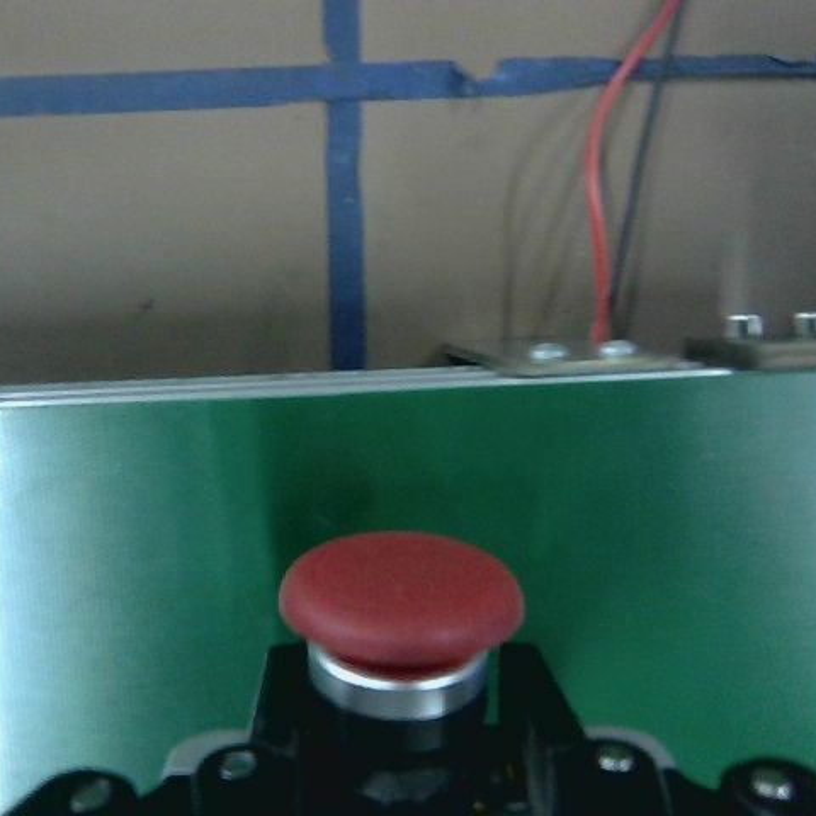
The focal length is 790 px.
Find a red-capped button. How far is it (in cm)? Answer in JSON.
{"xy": [391, 602], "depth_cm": 13.0}
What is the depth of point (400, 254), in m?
0.222
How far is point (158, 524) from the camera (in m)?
0.158
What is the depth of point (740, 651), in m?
0.170
